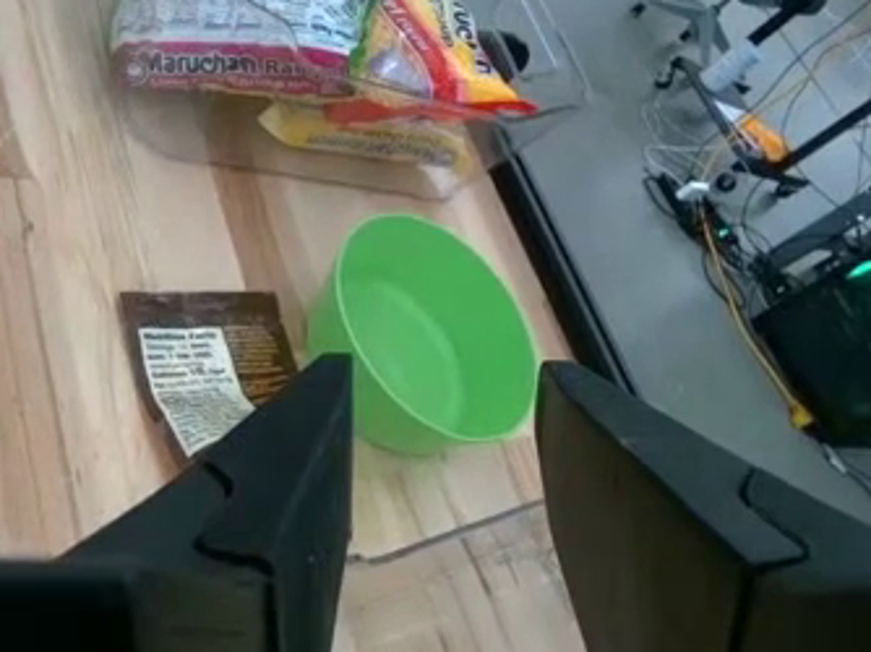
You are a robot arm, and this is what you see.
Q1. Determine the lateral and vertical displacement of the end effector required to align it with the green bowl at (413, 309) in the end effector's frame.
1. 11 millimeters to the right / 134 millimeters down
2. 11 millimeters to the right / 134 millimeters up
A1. 1.

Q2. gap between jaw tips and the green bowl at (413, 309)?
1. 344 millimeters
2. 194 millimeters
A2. 1.

